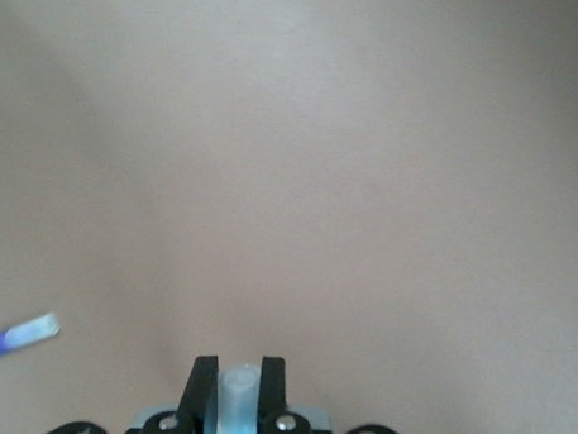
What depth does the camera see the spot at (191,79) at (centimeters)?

Looks like 34.4 centimetres.

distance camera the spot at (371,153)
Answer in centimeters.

33.1 centimetres or so.

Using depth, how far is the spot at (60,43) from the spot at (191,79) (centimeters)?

I get 10.6 centimetres.

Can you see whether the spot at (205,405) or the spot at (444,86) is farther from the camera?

Farther: the spot at (444,86)

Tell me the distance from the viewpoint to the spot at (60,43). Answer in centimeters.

About 35.6 centimetres.

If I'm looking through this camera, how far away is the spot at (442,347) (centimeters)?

Roughly 32.7 centimetres.

